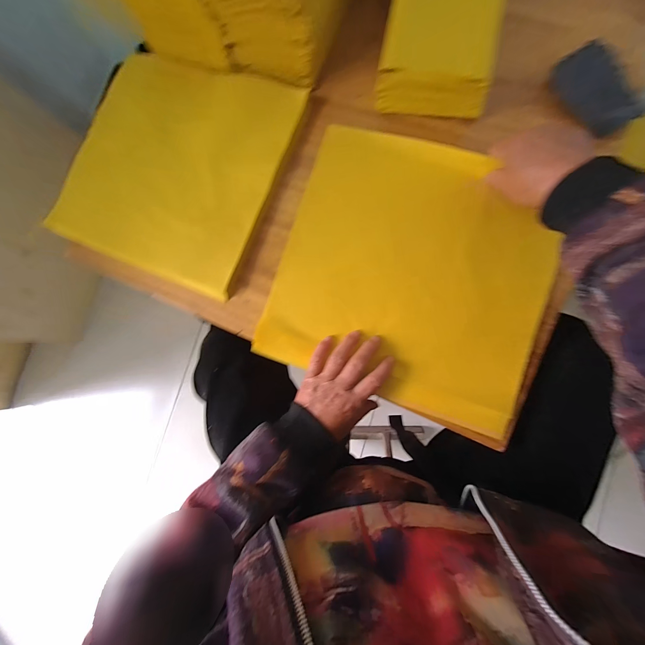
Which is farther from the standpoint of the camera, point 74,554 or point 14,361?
point 74,554

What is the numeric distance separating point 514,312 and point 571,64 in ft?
0.995

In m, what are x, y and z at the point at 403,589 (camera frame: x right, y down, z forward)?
(0.057, 0.189, 0.193)

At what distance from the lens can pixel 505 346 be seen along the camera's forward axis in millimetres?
317

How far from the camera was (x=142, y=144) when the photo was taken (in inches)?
15.70

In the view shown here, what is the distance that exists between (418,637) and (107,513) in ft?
5.586

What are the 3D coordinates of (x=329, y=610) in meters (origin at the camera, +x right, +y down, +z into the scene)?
(0.004, 0.182, 0.173)

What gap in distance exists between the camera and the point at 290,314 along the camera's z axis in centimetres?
35.7

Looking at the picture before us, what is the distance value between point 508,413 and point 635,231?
204 mm

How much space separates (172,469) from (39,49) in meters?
1.755

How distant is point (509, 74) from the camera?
355 millimetres

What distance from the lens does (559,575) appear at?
158 millimetres

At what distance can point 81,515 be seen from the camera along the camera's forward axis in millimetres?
1206

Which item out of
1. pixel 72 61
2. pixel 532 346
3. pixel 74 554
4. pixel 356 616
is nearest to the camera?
pixel 356 616

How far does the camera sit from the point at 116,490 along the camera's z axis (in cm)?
133.1

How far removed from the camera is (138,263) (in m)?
0.386

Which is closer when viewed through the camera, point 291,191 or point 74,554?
point 291,191

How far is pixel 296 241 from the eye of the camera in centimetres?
36.2

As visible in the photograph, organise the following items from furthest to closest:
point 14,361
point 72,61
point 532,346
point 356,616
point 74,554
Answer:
1. point 74,554
2. point 72,61
3. point 14,361
4. point 532,346
5. point 356,616

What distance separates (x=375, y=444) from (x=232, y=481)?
542 mm

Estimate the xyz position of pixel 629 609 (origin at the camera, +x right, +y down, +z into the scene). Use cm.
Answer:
(15.0, 14.0, 13.3)

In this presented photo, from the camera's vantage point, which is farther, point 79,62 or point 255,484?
point 79,62

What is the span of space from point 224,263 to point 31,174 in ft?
3.138
